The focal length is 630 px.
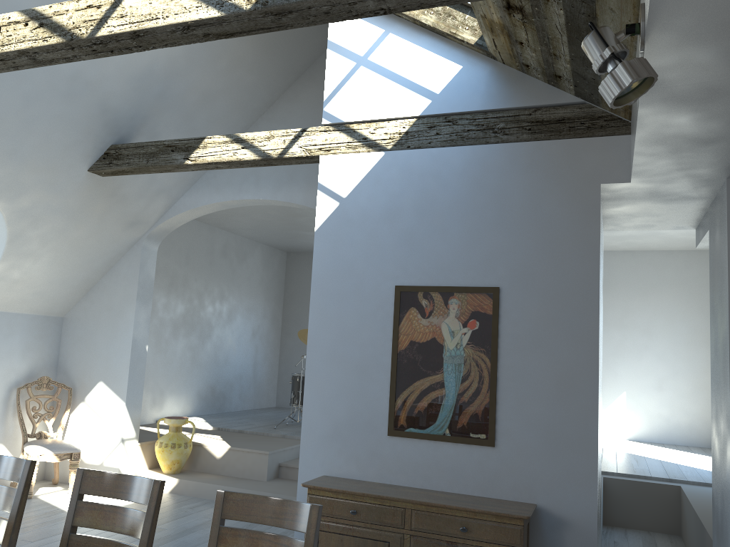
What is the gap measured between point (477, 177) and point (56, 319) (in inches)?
206

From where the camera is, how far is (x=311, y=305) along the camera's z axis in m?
4.73

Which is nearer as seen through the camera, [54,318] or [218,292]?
[54,318]

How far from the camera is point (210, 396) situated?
32.6ft

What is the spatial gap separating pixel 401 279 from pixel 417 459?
49.0 inches

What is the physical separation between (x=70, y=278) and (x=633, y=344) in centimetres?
798

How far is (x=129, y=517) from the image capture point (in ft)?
8.93

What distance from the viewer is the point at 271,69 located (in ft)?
20.4

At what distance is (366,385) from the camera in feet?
14.7

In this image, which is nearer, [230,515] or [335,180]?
[230,515]

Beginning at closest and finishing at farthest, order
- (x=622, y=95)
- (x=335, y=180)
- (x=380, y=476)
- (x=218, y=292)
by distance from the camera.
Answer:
(x=622, y=95)
(x=380, y=476)
(x=335, y=180)
(x=218, y=292)

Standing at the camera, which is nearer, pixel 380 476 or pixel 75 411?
pixel 380 476

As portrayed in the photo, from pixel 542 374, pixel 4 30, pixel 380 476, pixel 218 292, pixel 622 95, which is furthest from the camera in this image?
pixel 218 292

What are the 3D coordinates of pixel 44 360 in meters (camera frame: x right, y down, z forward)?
(-3.56, 0.96, 7.02)

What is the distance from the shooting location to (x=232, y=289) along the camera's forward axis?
1050 centimetres

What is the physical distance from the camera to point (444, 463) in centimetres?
422

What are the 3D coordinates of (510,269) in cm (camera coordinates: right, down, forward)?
(98, -3, 423)

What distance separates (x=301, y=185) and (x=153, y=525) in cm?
420

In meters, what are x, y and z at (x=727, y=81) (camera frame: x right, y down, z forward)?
(1.47, -0.78, 2.57)

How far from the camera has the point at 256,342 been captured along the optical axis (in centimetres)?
1121

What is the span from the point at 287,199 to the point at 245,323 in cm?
492

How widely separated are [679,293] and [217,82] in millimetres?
7531

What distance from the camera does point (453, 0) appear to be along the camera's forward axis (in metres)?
2.68
